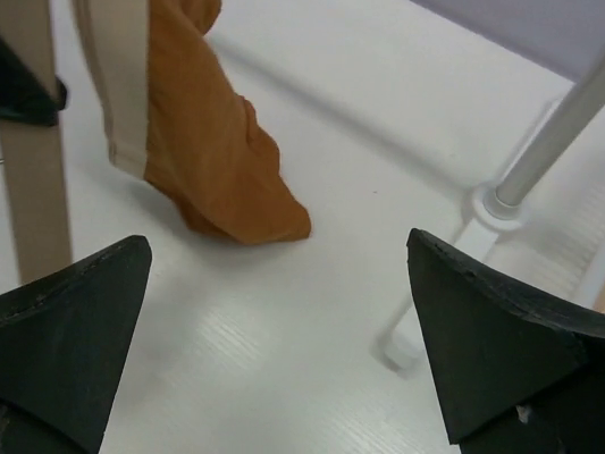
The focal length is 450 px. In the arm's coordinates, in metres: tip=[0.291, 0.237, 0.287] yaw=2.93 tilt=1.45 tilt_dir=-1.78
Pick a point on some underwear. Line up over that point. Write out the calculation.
Underwear: pixel (212, 160)
Going straight down, the gripper lands at: (278, 380)
Offset right in the picture ≈ -0.046 m
Offset up in the picture ≈ 0.115 m
Picture right, in the arm's axes = (cos(yaw), sin(yaw)) = (cos(2.93), sin(2.93)) = (-0.978, 0.210)
Picture up, in the arm's axes = (-sin(yaw), cos(yaw)) = (-0.210, -0.978)
Move = offset right × picture right + offset up × picture up = -0.046 × (-0.978, 0.210) + 0.115 × (-0.210, -0.978) = (0.021, -0.122) m
Target = tip + move = (0.291, 0.237) + (0.021, -0.122) = (0.312, 0.115) m
Distance to move = √(0.021² + (-0.122)²) = 0.124 m
Lined up before the move (within 0.02 m)? 0.124 ≥ 0.02, so no
